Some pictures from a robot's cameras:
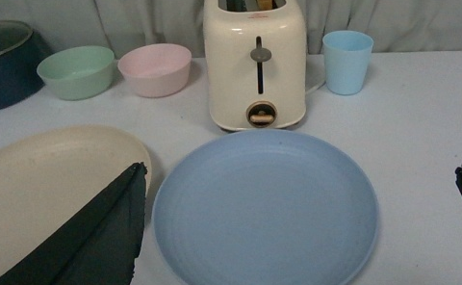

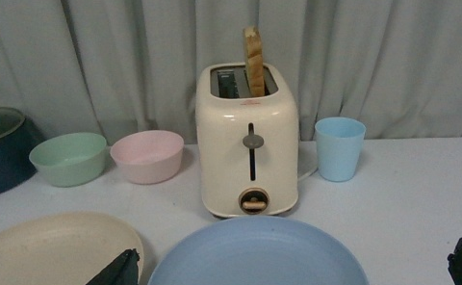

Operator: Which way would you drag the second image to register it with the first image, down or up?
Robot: up
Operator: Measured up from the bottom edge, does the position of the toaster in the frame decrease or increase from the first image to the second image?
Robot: decrease
